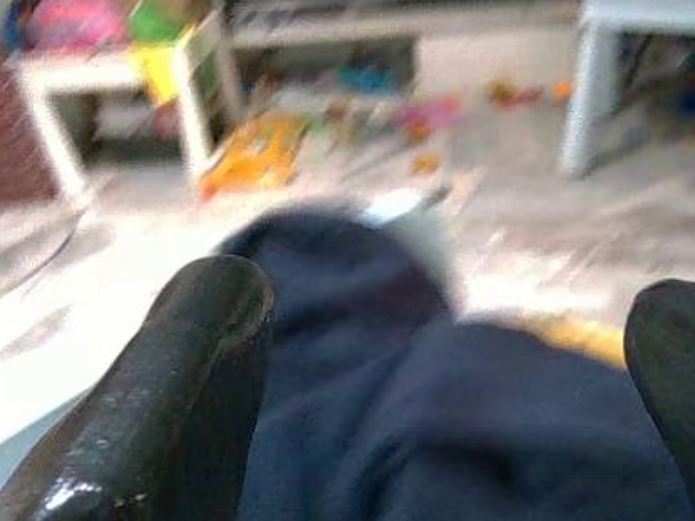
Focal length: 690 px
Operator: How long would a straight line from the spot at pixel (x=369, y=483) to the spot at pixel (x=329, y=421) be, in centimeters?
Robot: Just about 3.8 centimeters.
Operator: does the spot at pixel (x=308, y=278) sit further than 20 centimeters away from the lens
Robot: yes
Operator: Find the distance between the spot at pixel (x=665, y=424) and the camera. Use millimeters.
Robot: It's about 88 millimeters away.
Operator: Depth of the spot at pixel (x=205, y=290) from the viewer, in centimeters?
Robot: 8.5 centimeters, roughly.
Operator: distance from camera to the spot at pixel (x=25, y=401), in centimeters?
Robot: 35.4 centimeters.
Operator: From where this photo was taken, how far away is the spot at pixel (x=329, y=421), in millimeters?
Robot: Looks like 217 millimeters.
